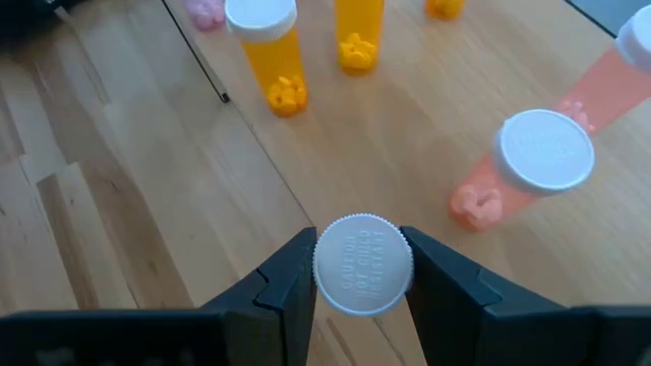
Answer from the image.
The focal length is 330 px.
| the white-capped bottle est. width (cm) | 2.6 |
